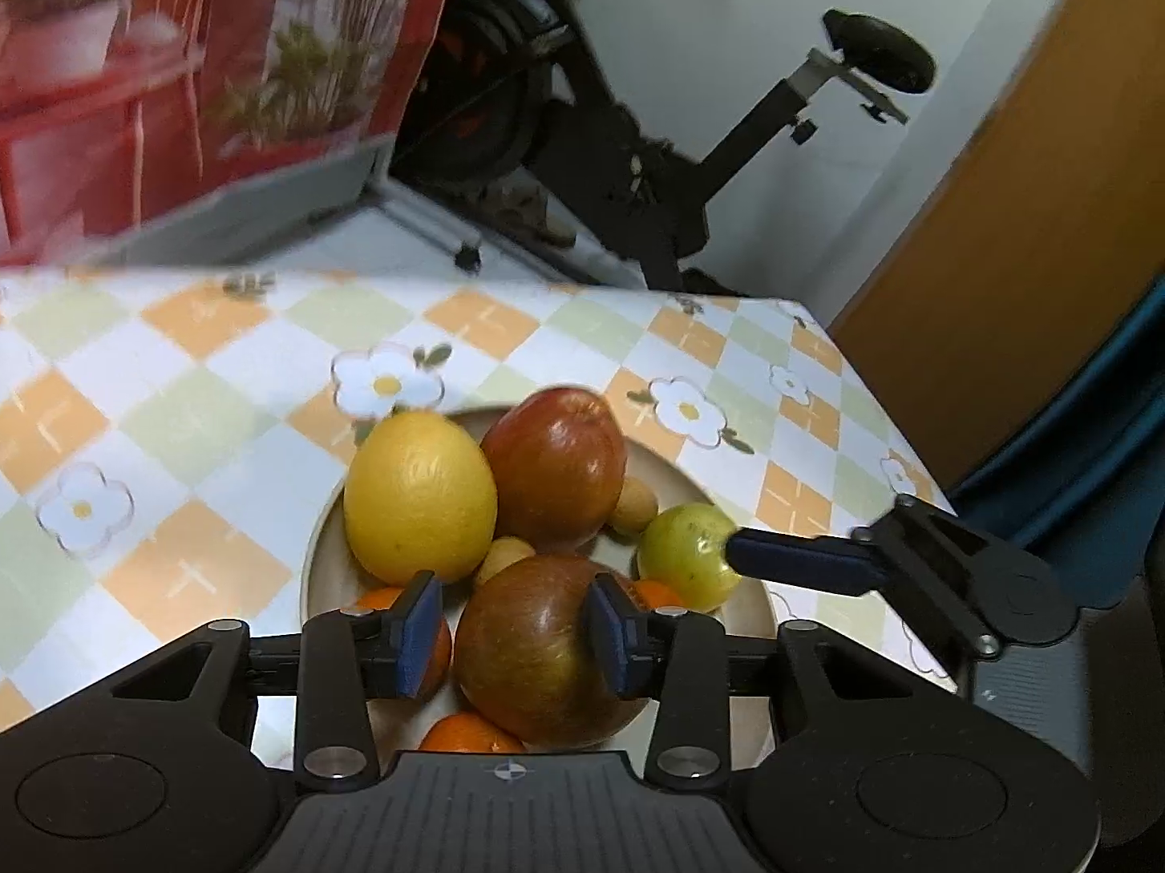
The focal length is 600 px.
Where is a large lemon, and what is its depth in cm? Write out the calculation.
Pixel: (418, 482)
Edges: (344, 503), (496, 491)
Apparent span = √((496 - 344)² + (503 - 491)²) = 152 px
True span ≈ 5.3 cm
Depth = focal length × true span / apparent span = 600 × 5.3 / 152 = 20.9 cm
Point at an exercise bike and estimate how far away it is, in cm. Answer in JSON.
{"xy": [485, 114], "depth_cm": 108.1}
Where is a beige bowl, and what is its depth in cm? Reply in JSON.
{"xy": [333, 580], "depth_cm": 20.1}
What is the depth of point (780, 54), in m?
0.962
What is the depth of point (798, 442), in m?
0.379
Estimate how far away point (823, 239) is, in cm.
116.6
